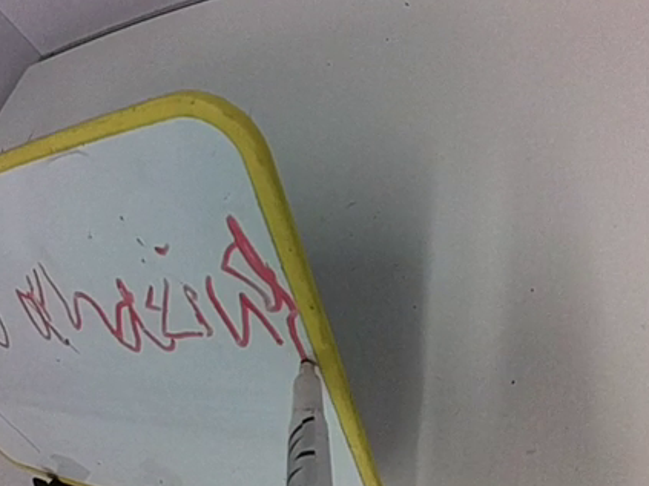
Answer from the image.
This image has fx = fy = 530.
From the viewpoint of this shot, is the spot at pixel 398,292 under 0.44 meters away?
Yes.

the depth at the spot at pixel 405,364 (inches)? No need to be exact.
11 inches.

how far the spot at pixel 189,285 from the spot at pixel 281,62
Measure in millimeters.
Best guess: 370 millimeters.

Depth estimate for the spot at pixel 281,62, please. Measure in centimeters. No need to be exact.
It's 48 centimeters away.

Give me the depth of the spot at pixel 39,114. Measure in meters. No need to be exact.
About 0.64 meters.

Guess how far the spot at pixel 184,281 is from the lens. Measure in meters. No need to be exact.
It's about 0.15 meters away.

